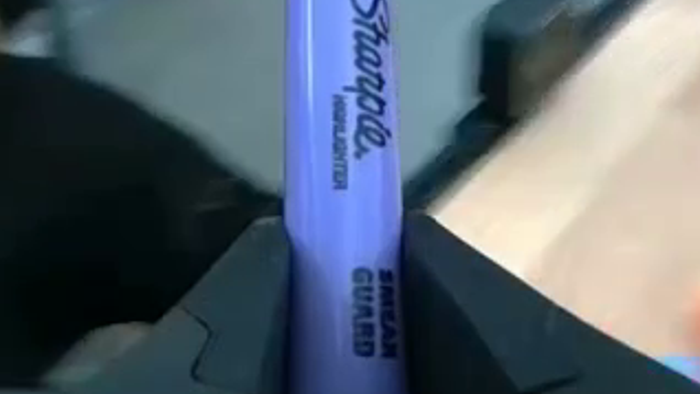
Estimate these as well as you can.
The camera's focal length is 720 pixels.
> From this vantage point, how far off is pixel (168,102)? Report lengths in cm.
Around 166.4cm.
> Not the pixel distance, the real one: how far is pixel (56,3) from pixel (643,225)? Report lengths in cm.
Around 203.9cm.
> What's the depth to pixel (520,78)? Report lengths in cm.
Around 31.2cm.
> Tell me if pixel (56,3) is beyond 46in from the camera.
Yep.
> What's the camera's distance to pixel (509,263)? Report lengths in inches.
Around 11.2in.
